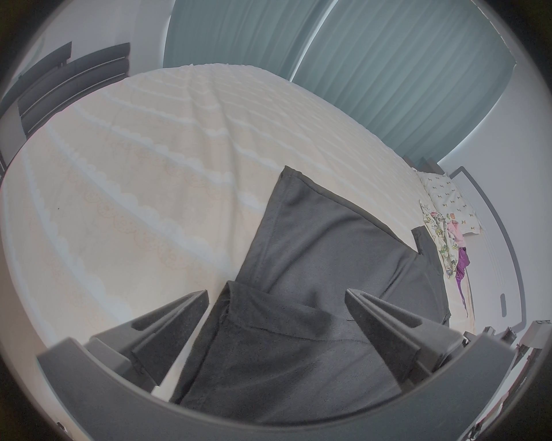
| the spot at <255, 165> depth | 194 millimeters |
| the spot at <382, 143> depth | 897 millimeters |
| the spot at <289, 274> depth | 128 millimeters |
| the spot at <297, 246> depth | 147 millimeters |
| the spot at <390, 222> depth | 280 millimeters |
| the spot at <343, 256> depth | 165 millimeters |
